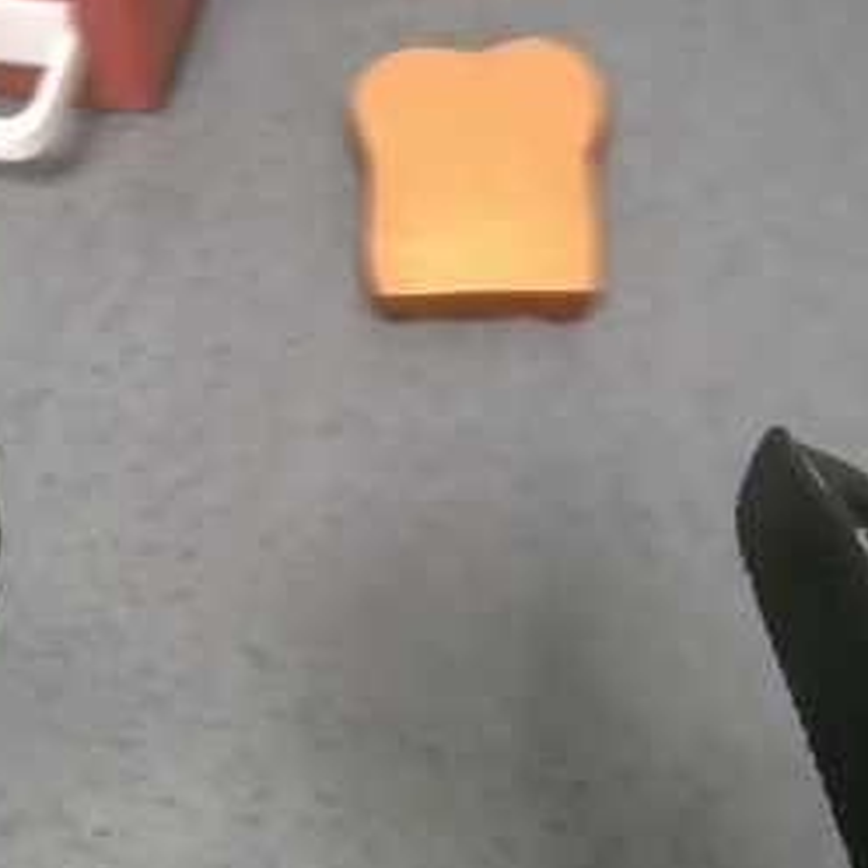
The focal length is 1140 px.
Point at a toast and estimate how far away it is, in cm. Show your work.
Position in the image: (477, 124)
Edge pixels: (369, 180), (596, 180)
Apparent span = 596 - 369 = 227 px
Physical span ≈ 8.2 cm
Depth = focal length × physical span / apparent span = 1140 × 8.2 / 227 = 41.2 cm
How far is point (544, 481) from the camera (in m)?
0.391
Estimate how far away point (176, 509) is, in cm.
39.8
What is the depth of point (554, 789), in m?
0.351
